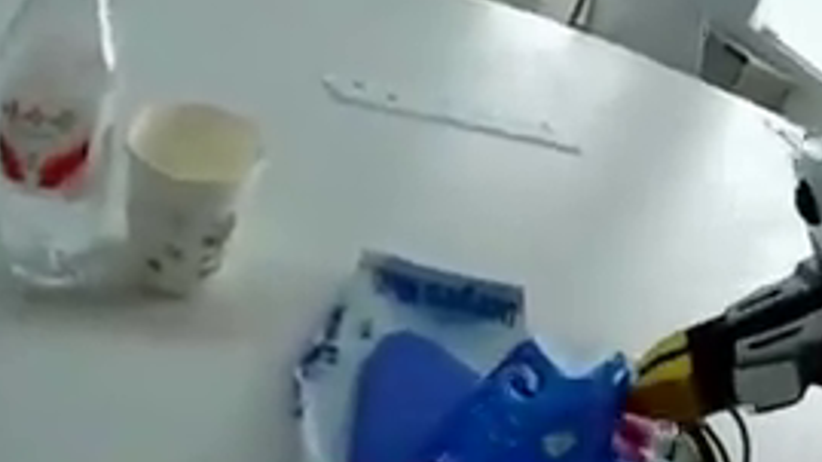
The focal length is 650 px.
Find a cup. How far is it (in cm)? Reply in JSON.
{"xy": [187, 154], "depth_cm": 31.2}
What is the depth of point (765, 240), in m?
0.663
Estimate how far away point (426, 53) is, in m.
0.759
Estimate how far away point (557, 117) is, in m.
0.730
